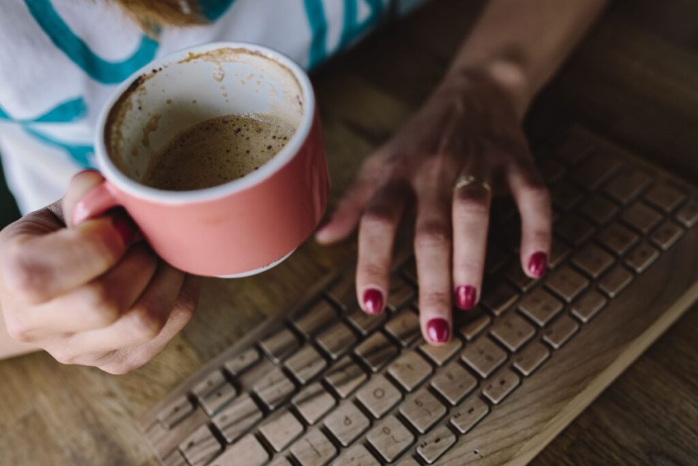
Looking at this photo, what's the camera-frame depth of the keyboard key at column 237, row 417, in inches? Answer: 15.3 in
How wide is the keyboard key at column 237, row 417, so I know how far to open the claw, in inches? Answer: 0.5 in
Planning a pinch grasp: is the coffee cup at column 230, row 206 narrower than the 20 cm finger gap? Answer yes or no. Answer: yes
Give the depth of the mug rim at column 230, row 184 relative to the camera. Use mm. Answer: 294 mm
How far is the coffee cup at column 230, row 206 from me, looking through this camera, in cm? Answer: 29.7 cm
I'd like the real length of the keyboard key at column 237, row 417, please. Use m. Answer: 0.020 m
